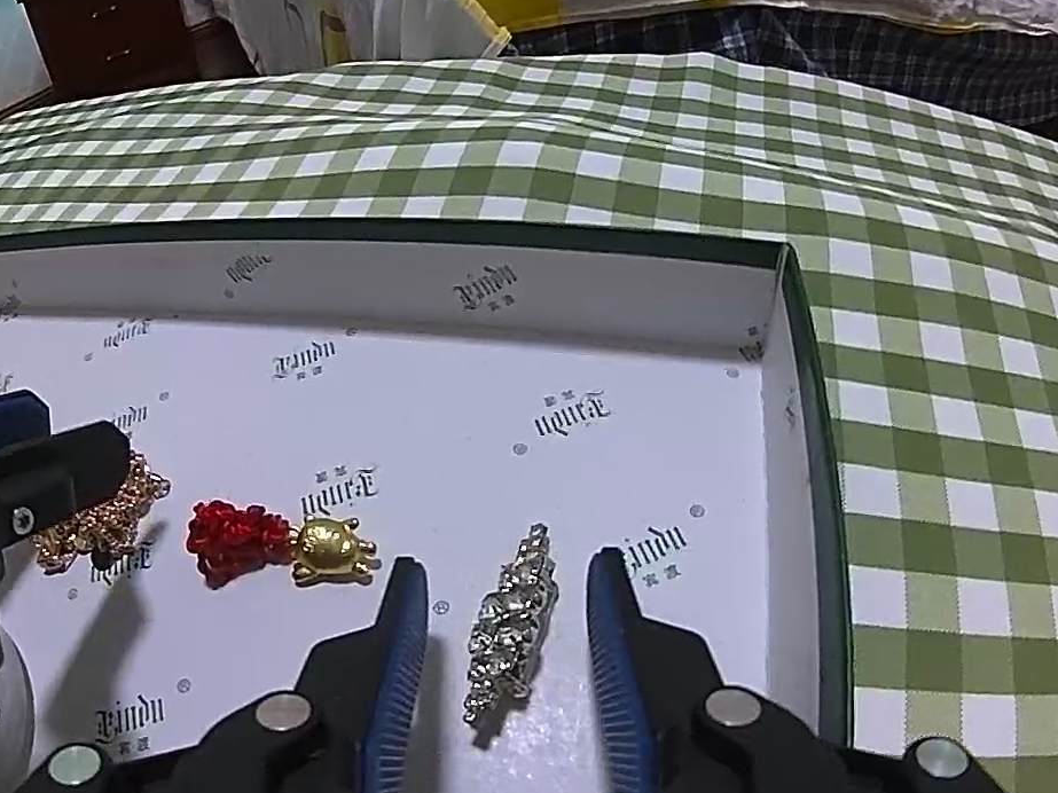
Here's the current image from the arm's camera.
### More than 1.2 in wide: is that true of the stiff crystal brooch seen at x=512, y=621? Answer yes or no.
no

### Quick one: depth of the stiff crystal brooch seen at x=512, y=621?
approximately 13.1 cm

